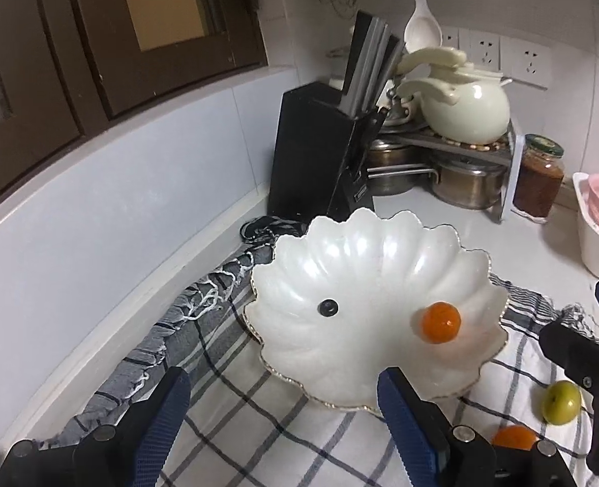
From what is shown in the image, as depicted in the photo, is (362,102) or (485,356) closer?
(485,356)

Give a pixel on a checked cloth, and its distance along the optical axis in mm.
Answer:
(247,453), 247 mm

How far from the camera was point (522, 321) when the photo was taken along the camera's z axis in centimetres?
31.6

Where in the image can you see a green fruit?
(561, 401)

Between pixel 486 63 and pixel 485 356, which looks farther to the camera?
pixel 486 63

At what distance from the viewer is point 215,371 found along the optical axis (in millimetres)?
328

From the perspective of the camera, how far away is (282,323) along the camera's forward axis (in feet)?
1.114

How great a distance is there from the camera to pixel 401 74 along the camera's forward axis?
454 millimetres

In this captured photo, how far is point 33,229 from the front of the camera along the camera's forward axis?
240mm

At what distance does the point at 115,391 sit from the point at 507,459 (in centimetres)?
40.1

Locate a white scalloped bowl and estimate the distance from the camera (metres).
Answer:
(369, 270), 0.409 metres

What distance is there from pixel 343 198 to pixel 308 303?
15.8 cm

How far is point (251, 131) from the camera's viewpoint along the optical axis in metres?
0.500

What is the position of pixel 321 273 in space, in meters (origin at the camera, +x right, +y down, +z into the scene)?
(0.028, 0.037, 0.399)

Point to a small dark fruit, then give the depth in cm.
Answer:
(328, 307), 35.9 cm

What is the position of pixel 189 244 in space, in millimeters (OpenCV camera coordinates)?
(-161, -1, 443)

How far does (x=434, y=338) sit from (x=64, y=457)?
1.072 feet

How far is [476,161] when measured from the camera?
1.496 feet

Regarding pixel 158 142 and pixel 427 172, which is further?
pixel 427 172

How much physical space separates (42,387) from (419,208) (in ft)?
2.130

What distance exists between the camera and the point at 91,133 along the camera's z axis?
0.327m

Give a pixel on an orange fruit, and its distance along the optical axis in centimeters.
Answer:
[441, 322], 29.7 centimeters
